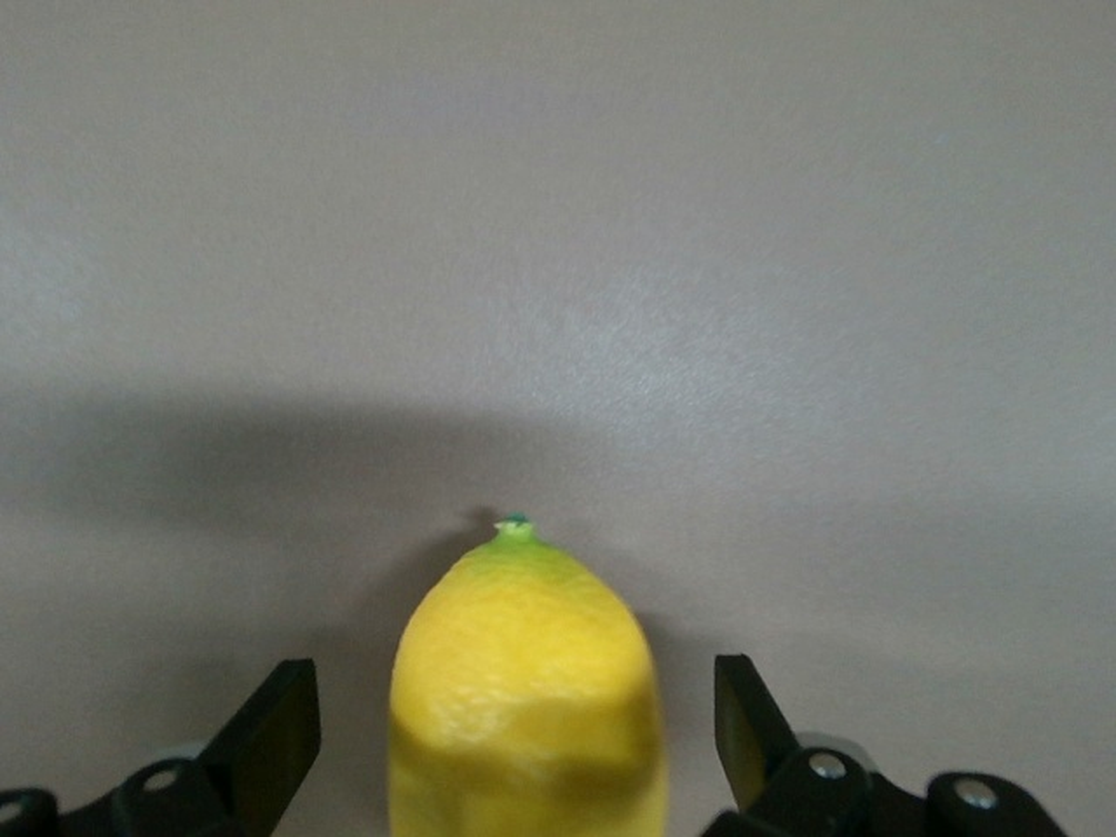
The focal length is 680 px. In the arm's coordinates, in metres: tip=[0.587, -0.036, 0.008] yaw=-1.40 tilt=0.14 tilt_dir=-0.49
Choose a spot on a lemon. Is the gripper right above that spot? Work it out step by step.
Lemon: pixel (527, 689)
Going straight down, the gripper lands at: (517, 666)
Offset right in the image ≈ 0.001 m
Offset up in the image ≈ 0.011 m (measured parallel to the ground, though from here the point appears below the landing spot)
Image right, in the arm's axes = (cos(yaw), sin(yaw)) = (cos(-1.40), sin(-1.40)) = (0.170, -0.985)
Image up, in the arm's axes = (-sin(yaw), cos(yaw)) = (0.985, 0.170)
Move = offset right * image right + offset up * image up = 0.001 * (0.170, -0.985) + 0.011 * (0.985, 0.170) = (0.011, 0.001) m
Target = tip + move = (0.587, -0.036) + (0.011, 0.001) = (0.598, -0.035) m
Distance to move = sqrt(0.011^2 + 0.001^2) = 0.011 m
Lined up (within 0.02 m)? 0.011 < 0.02, so yes
